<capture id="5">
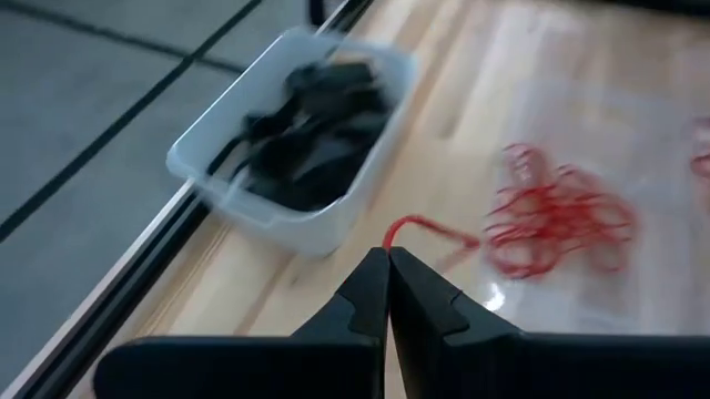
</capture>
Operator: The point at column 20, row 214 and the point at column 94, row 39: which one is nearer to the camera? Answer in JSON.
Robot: {"answer": "point at column 20, row 214"}
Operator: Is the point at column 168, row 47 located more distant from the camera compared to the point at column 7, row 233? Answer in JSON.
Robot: {"answer": true}
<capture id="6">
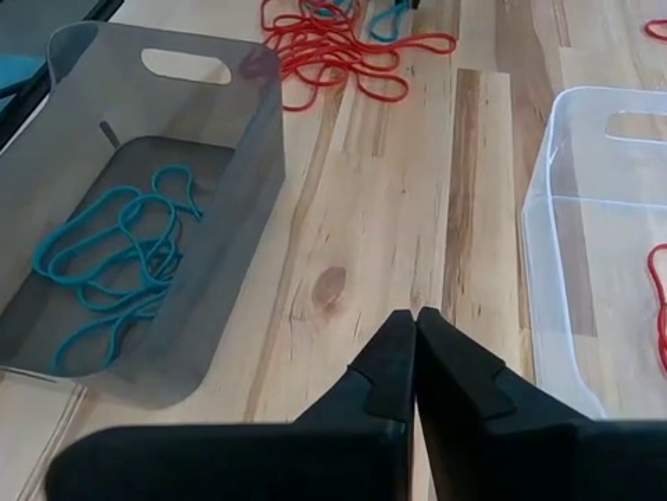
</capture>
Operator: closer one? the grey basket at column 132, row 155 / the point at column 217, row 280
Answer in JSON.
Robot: {"answer": "point at column 217, row 280"}
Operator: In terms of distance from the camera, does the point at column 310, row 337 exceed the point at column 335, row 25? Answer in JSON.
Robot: {"answer": false}
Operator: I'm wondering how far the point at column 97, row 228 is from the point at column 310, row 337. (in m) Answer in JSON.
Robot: {"answer_m": 0.15}
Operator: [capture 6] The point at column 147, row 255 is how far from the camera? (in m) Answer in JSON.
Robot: {"answer_m": 0.27}
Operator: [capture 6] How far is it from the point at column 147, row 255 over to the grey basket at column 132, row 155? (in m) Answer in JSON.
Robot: {"answer_m": 0.09}
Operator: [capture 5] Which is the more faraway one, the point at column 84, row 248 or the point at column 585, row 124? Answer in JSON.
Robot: {"answer": "point at column 84, row 248"}
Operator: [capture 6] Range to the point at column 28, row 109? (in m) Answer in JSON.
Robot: {"answer_m": 0.36}
